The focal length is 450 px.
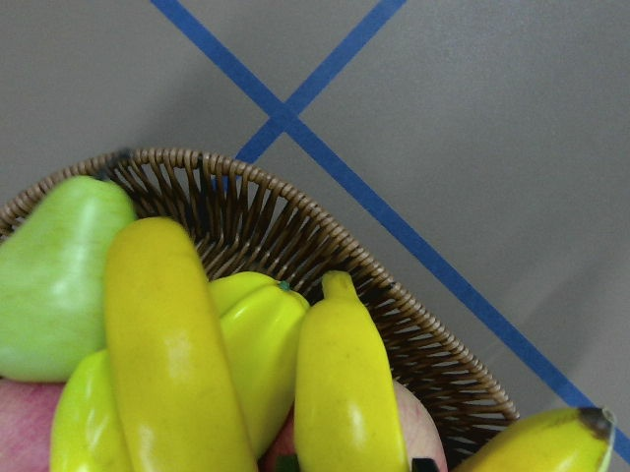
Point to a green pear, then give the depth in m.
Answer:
(55, 276), 0.172 m

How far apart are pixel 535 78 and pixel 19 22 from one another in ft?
0.90

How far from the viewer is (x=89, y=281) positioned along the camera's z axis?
0.17 metres

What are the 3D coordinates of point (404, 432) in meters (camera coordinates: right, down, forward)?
(0.033, 0.074, 0.170)

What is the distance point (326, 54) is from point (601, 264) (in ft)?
0.60

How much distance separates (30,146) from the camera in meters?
0.24

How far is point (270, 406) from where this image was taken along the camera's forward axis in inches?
6.11

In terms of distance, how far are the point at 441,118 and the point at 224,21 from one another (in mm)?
124

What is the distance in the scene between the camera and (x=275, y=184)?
20.1 cm

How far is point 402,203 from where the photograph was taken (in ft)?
0.79

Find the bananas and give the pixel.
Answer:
[166, 344]

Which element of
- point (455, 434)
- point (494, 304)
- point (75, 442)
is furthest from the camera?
point (494, 304)

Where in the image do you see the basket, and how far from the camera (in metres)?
(295, 226), 0.211 metres

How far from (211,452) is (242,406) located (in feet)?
0.06

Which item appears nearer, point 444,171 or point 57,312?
point 57,312

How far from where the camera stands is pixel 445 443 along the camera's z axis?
0.743 feet

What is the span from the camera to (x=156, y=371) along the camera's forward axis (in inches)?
5.41

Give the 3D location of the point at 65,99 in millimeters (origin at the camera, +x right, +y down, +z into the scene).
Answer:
(-133, -72, 242)

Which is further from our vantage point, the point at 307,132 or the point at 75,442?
the point at 307,132

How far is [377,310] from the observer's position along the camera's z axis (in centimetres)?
21.4
